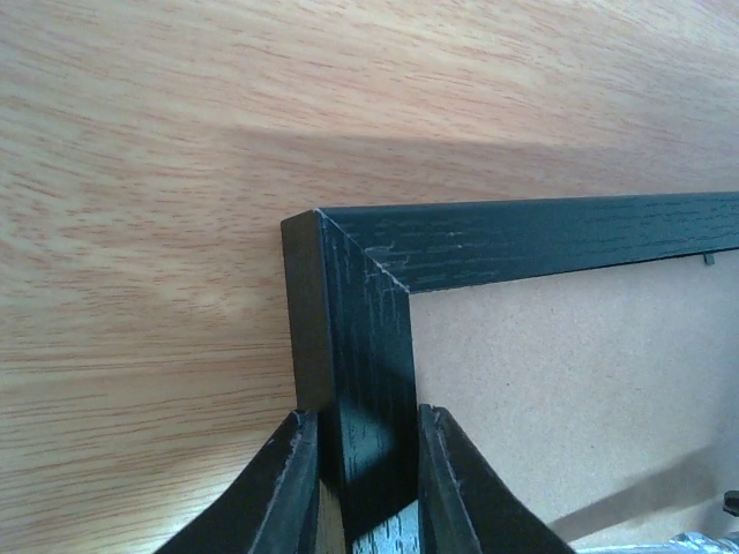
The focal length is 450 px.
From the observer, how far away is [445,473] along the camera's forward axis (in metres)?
0.066

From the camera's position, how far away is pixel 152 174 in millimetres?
94

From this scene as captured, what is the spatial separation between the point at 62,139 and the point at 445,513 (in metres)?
0.095

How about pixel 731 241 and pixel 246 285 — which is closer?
pixel 246 285

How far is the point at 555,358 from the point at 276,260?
9.3 cm

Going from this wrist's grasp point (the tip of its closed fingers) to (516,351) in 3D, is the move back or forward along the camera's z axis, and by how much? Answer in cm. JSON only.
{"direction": "forward", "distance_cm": 3.8}

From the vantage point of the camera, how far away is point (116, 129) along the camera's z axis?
91 mm

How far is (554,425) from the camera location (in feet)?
0.469

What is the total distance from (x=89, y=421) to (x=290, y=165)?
0.226 ft

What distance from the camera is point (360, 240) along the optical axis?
3.49 inches

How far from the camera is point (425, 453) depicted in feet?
0.272

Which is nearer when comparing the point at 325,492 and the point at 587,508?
the point at 325,492

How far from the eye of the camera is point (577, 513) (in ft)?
0.492

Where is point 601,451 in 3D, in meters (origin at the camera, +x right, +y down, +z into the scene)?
(0.081, 0.061, 0.154)

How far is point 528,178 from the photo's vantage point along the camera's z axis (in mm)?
140

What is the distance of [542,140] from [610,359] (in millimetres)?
78

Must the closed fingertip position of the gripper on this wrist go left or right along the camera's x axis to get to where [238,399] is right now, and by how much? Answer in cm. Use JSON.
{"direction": "left", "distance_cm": 2.9}

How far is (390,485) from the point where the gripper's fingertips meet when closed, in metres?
0.011

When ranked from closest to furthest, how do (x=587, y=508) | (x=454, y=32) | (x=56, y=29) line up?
(x=56, y=29) < (x=454, y=32) < (x=587, y=508)

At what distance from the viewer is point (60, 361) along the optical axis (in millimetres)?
87

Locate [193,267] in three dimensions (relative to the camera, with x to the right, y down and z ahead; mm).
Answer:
(-37, -1, 98)

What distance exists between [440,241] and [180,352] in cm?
6.0

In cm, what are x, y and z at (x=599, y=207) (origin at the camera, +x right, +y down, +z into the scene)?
(6.1, -1.7, 11.8)

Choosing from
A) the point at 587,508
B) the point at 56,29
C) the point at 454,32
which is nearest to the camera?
the point at 56,29

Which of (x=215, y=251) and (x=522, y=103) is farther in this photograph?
(x=522, y=103)

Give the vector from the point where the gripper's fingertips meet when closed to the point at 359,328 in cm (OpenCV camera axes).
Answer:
(-0.2, -2.3, -0.7)

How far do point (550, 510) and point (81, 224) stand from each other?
6.05 inches
